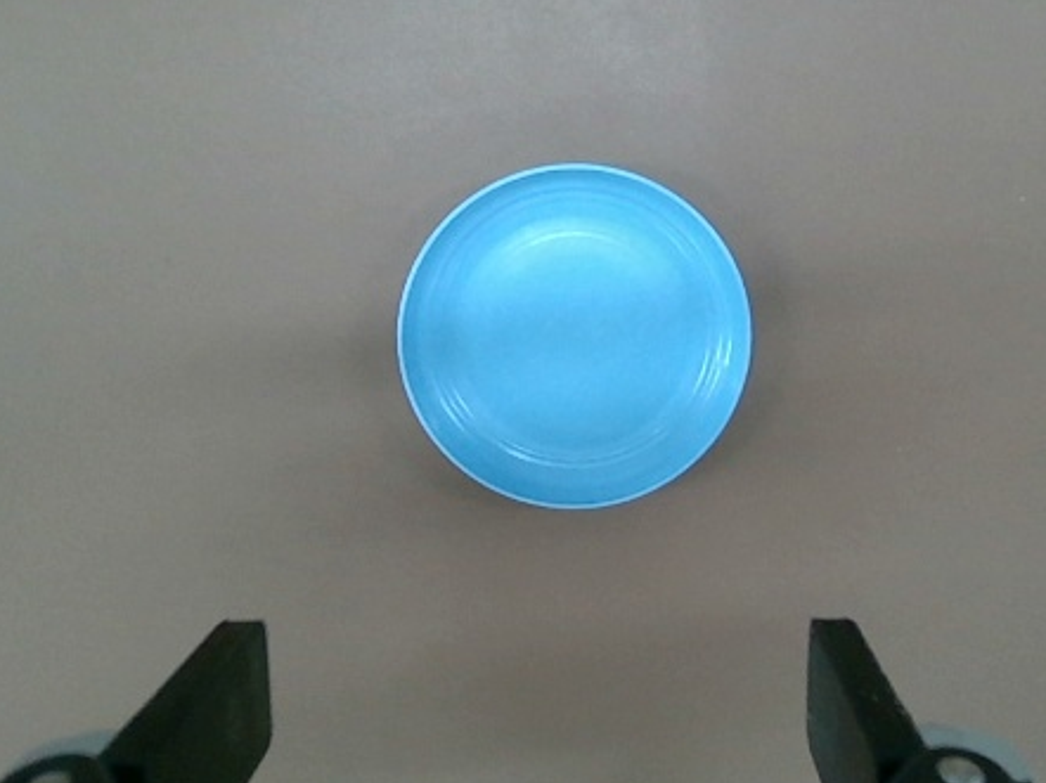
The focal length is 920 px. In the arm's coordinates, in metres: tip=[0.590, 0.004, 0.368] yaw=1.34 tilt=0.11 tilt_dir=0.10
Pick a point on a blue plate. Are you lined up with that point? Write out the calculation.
Blue plate: pixel (573, 320)
Spot straight below the gripper: (558, 283)
Gap right in the picture ≈ 0.008 m
Gap up in the picture ≈ -0.022 m
Picture right, in the arm's axes = (cos(yaw), sin(yaw)) = (cos(1.34), sin(1.34)) = (0.229, 0.973)
Picture up, in the arm's axes = (-sin(yaw), cos(yaw)) = (-0.973, 0.229)
Move = gap right × picture right + gap up × picture up = 0.008 × (0.229, 0.973) + (-0.022) × (-0.973, 0.229) = (0.023, 0.003) m
New position = tip + move = (0.590, 0.004) + (0.023, 0.003) = (0.613, 0.007) m
Length of the move = √(0.023² + 0.003²) = 0.023 m
Lined up (within 0.02 m)? 0.023 ≥ 0.02, so no
